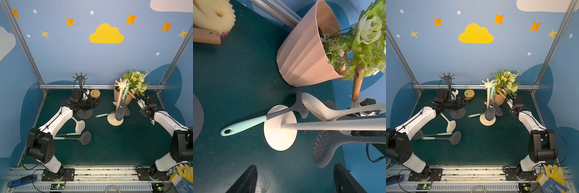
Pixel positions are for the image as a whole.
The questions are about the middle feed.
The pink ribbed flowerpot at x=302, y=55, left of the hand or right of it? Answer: Going by the photo, right.
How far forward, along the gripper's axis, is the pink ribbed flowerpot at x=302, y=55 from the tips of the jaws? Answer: The pink ribbed flowerpot at x=302, y=55 is 24.2 centimetres ahead.
